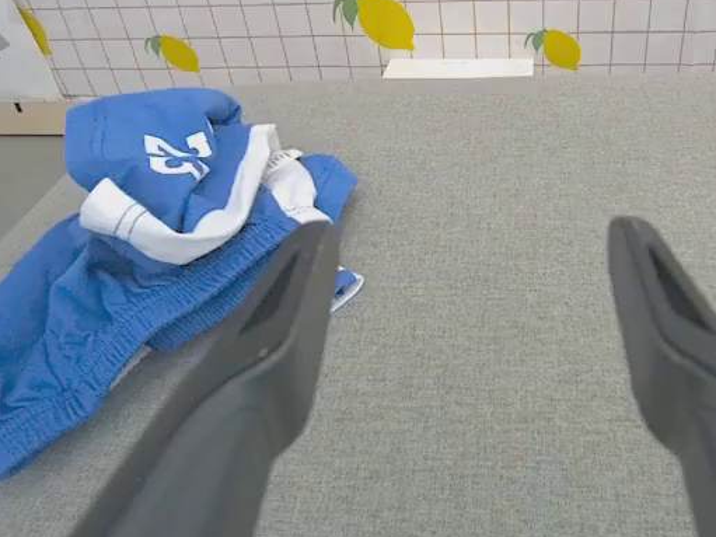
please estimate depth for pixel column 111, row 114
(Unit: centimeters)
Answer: 34.4 centimeters.
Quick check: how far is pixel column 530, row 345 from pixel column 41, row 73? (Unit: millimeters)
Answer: Close to 1119 millimeters.
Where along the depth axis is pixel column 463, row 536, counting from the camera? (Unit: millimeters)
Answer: Roughly 237 millimeters.
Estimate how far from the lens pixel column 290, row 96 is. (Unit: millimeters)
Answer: About 504 millimeters from the camera.
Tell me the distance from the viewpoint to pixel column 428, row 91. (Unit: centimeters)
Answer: Around 47.1 centimeters.
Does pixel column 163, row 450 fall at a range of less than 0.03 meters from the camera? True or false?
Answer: False
